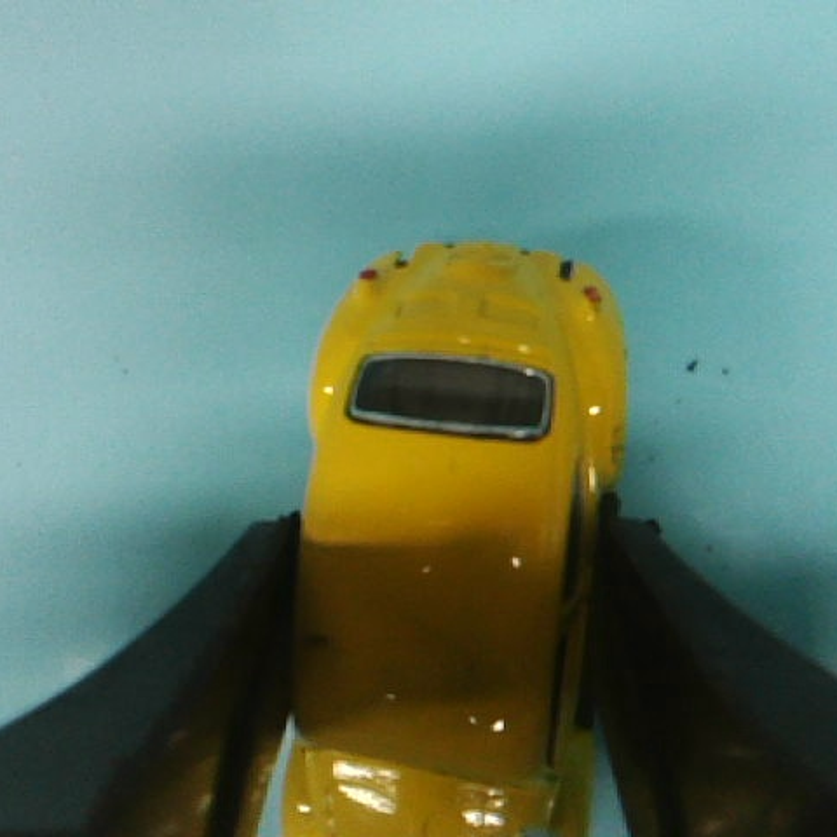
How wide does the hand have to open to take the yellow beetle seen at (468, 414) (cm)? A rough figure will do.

4 centimetres.

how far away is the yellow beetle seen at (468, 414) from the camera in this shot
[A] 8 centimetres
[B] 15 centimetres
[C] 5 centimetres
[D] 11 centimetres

D

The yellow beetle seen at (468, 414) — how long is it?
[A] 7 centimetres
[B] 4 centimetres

A

